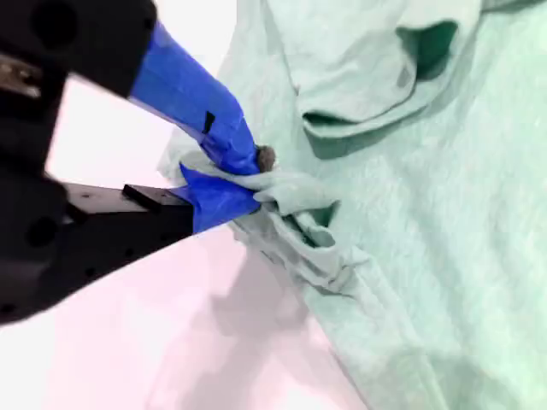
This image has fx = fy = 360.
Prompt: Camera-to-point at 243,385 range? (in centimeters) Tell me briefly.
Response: Somewhere near 19.0cm.

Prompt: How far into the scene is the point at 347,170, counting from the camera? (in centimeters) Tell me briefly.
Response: Depth: 17.4cm.

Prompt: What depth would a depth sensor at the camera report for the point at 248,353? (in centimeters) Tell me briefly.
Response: Looks like 19.1cm.

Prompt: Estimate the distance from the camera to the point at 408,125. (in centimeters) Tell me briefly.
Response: It's roughly 16.2cm from the lens.

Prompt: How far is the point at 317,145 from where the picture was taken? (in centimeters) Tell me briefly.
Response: 18.1cm or so.

